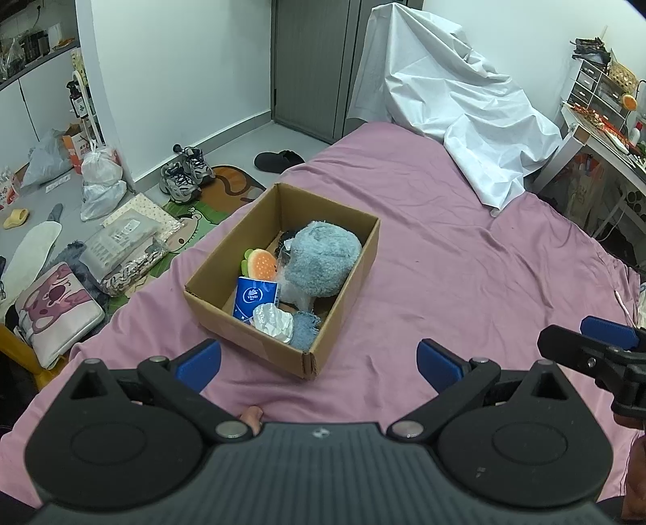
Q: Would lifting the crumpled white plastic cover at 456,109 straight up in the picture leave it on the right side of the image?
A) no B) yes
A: B
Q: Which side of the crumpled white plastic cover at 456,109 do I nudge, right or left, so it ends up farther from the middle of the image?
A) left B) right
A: A
